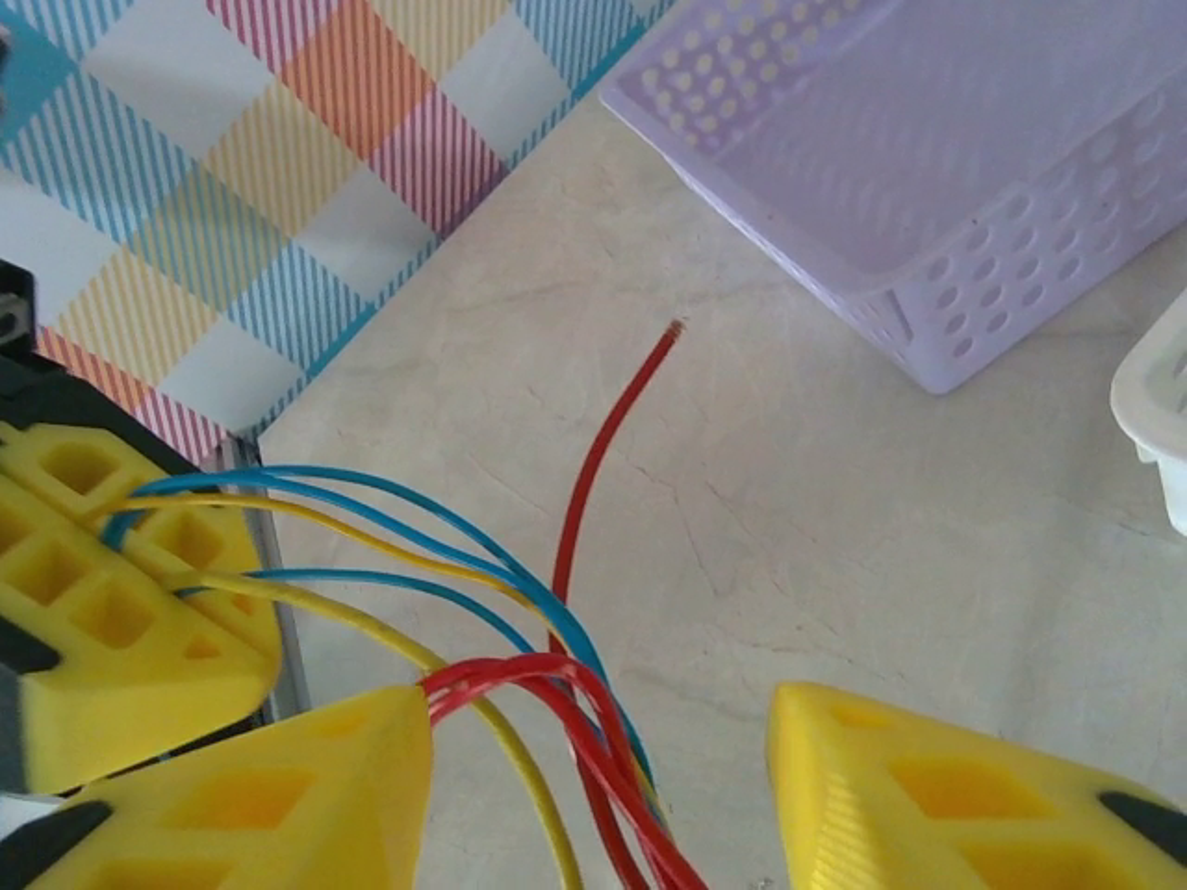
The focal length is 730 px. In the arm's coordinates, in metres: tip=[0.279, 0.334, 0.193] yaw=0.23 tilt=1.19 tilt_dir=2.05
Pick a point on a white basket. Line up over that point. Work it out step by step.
White basket: pixel (1147, 399)
Where the gripper would land: (917, 882)
Offset right in the picture ~ 0.092 m
Offset up in the picture ~ 0.081 m
Picture right, in the arm's axes = (cos(yaw), sin(yaw)) = (cos(0.23), sin(0.23)) = (0.974, 0.228)
Picture up, in the arm's axes = (-sin(yaw), cos(yaw)) = (-0.228, 0.974)
Move = offset right * picture right + offset up * picture up = 0.092 * (0.974, 0.228) + 0.081 * (-0.228, 0.974) = (0.071, 0.100) m
New position = tip + move = (0.279, 0.334) + (0.071, 0.100) = (0.350, 0.434) m
Length of the move = sqrt(0.071**2 + 0.100**2) = 0.123 m
Lined up before the move (within 0.02 m)? 0.123 >= 0.02, so no
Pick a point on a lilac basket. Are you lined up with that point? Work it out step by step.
Lilac basket: pixel (950, 165)
Where the gripper would land: (917, 882)
Offset right in the picture ~ 0.095 m
Offset up in the picture ~ 0.281 m
Picture right, in the arm's axes = (cos(yaw), sin(yaw)) = (cos(0.23), sin(0.23)) = (0.974, 0.228)
Picture up, in the arm's axes = (-sin(yaw), cos(yaw)) = (-0.228, 0.974)
Move = offset right * picture right + offset up * picture up = 0.095 * (0.974, 0.228) + 0.281 * (-0.228, 0.974) = (0.028, 0.295) m
New position = tip + move = (0.279, 0.334) + (0.028, 0.295) = (0.307, 0.629) m
Length of the move = sqrt(0.028**2 + 0.295**2) = 0.296 m
Lined up (within 0.02 m)? 0.296 >= 0.02, so no
